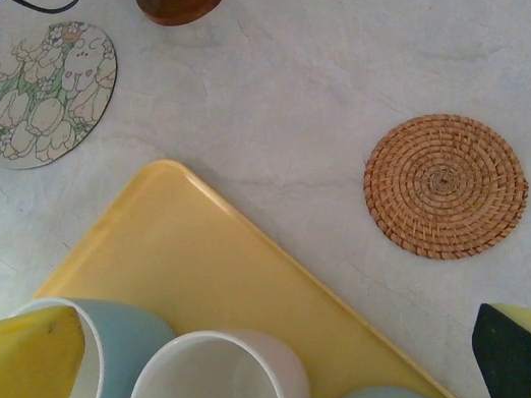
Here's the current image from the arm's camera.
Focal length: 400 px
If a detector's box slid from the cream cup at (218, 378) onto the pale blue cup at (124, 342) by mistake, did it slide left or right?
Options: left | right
left
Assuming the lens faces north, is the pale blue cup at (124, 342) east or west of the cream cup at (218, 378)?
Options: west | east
west
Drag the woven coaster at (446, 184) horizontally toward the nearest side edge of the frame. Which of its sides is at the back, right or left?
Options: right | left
left
